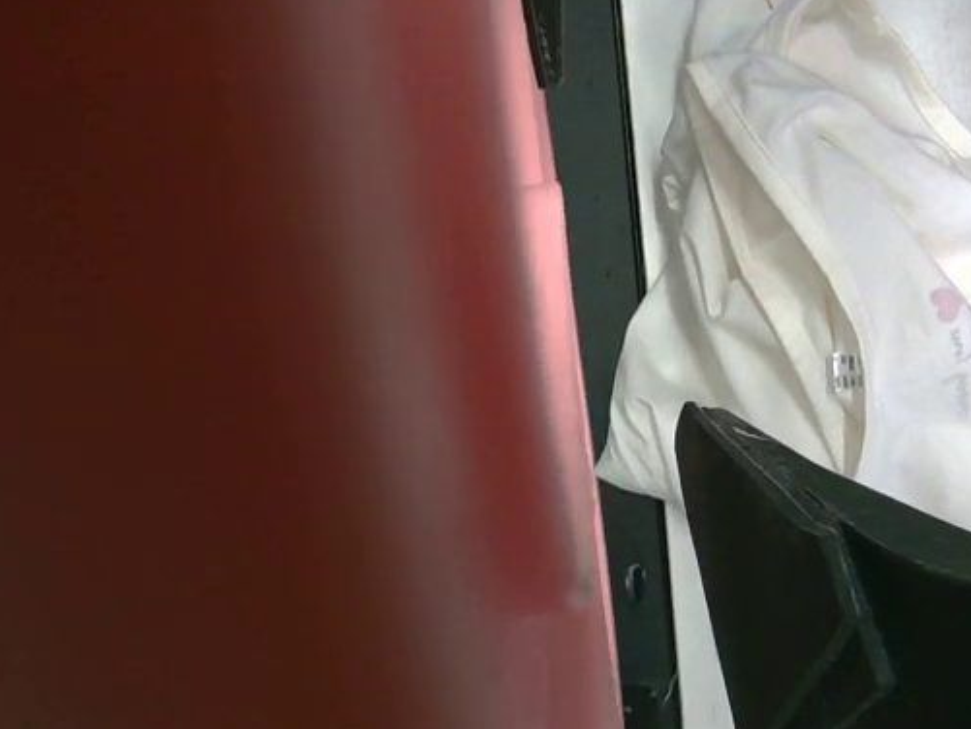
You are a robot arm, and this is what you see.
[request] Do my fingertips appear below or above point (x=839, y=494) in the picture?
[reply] In the picture, the fingertips are above point (x=839, y=494).
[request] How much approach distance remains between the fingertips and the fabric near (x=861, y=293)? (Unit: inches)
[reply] The fingertips would draw level with the fabric near (x=861, y=293) after a forward move of 4.7 in.
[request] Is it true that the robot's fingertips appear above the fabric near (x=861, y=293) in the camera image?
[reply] No.
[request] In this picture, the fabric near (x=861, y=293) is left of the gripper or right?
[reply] With the gripper as reference, the fabric near (x=861, y=293) sits to the right.
